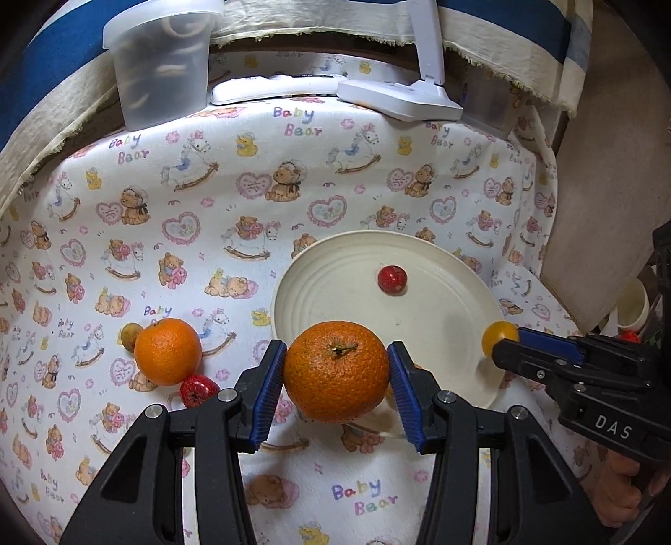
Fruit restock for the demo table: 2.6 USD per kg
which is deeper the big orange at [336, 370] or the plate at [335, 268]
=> the plate
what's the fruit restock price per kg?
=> 2.6 USD per kg
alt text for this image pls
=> A black gripper holds an orange near a cream plate on a teddy-bear-print cloth, with another gripper at the right.
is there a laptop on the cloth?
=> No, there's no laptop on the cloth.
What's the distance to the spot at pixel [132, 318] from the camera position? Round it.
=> approximately 18 centimeters
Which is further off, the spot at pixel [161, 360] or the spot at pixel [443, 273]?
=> the spot at pixel [443, 273]
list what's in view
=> A cream plate, oranges, small red and yellow fruits, a plastic container, a white plastic object, a patterned cloth and black grippers.
